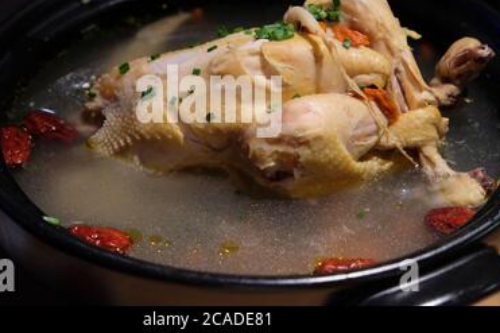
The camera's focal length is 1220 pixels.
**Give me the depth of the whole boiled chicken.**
~56.8 cm

